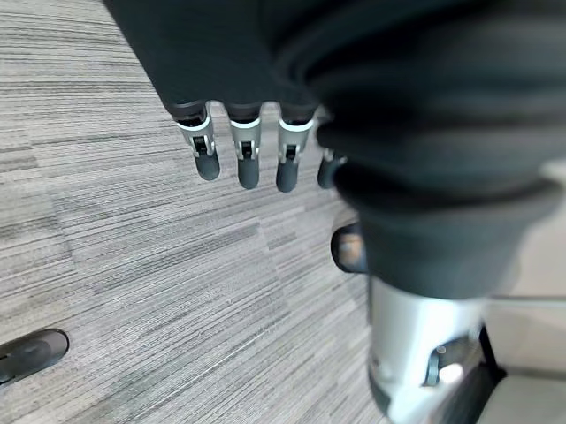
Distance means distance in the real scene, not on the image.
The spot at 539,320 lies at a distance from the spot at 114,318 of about 58.0 inches.
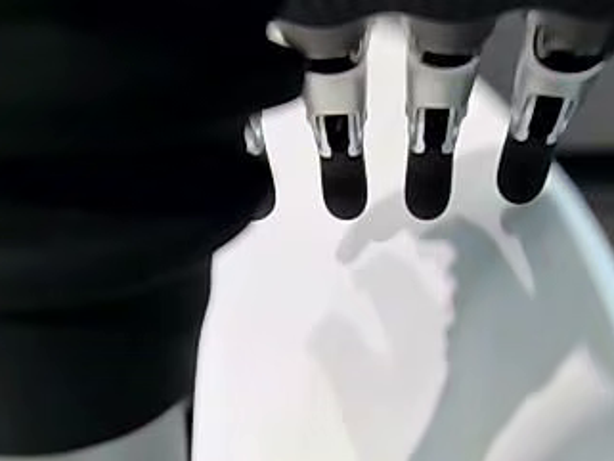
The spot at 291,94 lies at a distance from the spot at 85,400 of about 1.5 inches.
